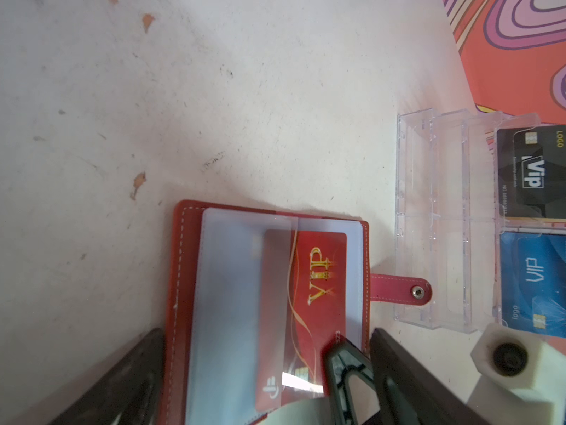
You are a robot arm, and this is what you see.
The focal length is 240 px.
- From the camera's viewpoint, is the gripper to the left of the blue card at column 539, row 270?
- Yes
- Distance check: which is closer to the gripper's fingertips, the black VIP card at column 534, row 151 or the red card at column 303, row 297?
- The red card
- Does moving the red card at column 303, row 297 to where the blue card at column 539, row 270 is mean moving it farther from the camera or closer to the camera?
- Farther
- To get to the black VIP card at column 534, row 151, what vertical direction in the photo does the blue card at column 539, row 270 need to move in?
- Up
